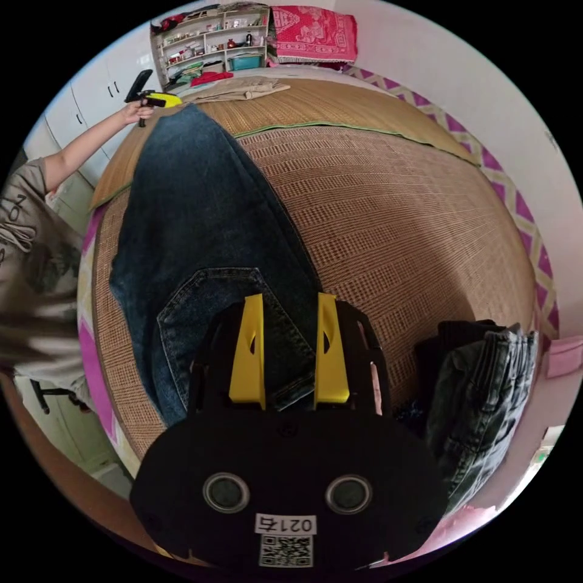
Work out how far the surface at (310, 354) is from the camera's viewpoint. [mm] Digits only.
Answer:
183
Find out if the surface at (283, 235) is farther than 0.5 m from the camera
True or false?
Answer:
False.
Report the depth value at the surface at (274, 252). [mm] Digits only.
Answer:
219
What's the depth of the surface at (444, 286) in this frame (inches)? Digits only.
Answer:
10.6
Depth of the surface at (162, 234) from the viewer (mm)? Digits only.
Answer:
215
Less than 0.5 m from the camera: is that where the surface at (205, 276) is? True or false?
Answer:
True.
